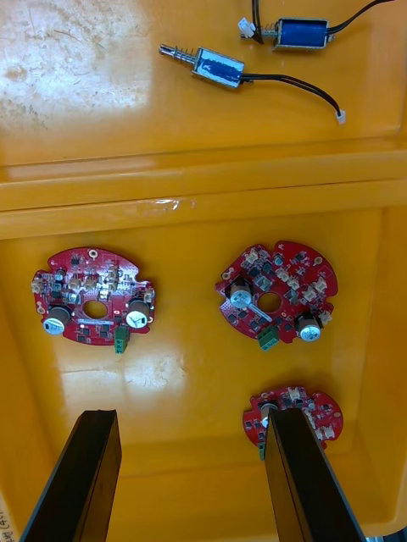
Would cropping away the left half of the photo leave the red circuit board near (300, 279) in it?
yes

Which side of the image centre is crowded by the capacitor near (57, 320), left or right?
left

